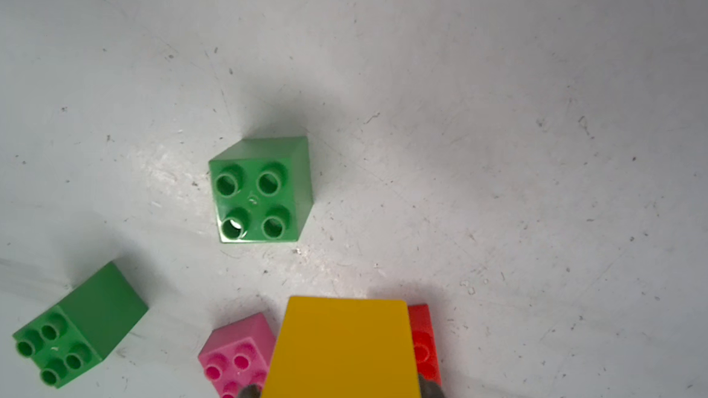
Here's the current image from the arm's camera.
As the camera sees it, on which side, right or left, is the pink cube located at 235,356 free to be touched without a sideways swipe also catching the green base cube located at 69,338?
Right
If the pink cube located at 235,356 and the green base cube located at 69,338 swapped places, on which side of the green base cube located at 69,338 would the pink cube located at 235,356 then be in the image, left or right?
Left
